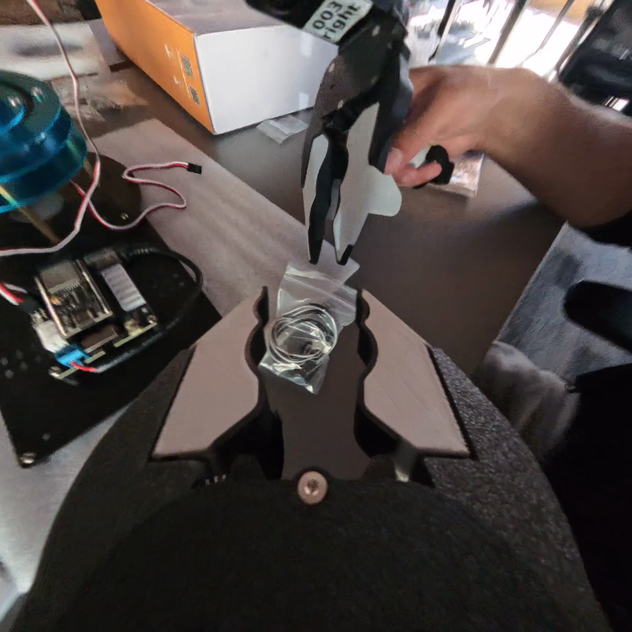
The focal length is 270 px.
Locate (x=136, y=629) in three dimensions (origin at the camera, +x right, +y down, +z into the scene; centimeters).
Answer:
(-2.5, 4.3, 3.6)

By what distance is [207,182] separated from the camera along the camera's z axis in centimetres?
27.3

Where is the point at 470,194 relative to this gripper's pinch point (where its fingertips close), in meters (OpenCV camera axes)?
(0.181, -0.128, 0.158)

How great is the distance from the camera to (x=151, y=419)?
6.8 cm

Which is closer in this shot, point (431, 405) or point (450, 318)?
point (431, 405)

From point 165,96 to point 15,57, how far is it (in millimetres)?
179

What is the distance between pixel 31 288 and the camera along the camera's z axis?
191mm

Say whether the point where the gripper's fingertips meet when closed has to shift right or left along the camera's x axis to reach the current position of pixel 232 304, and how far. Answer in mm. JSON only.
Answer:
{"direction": "left", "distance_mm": 66}

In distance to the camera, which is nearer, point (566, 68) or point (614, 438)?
point (614, 438)

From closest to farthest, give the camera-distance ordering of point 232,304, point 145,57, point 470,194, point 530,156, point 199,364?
1. point 199,364
2. point 232,304
3. point 530,156
4. point 470,194
5. point 145,57

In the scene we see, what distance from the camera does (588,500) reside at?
207mm

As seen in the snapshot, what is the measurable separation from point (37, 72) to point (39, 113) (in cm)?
28.5

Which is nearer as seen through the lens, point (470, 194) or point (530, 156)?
point (530, 156)

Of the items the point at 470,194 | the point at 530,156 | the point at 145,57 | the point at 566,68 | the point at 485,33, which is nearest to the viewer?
the point at 530,156

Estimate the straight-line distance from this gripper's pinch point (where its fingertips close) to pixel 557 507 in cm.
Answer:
12.3

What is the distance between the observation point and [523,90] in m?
0.218

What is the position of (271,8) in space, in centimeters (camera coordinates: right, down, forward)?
(-2.7, -19.0, 16.4)

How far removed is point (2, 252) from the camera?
0.590 ft

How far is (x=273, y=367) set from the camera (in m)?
0.186

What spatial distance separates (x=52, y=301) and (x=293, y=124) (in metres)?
0.334

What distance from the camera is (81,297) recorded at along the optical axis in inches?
6.26

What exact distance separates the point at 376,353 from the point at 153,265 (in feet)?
0.654

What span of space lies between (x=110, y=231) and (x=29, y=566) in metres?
0.216

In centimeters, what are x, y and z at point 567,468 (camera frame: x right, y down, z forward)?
(22.9, 13.9, 24.1)

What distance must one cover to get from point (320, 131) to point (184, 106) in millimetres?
232

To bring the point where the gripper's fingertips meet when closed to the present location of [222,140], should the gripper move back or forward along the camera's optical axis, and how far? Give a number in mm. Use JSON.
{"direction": "forward", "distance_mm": 163}

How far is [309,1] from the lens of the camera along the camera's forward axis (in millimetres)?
162
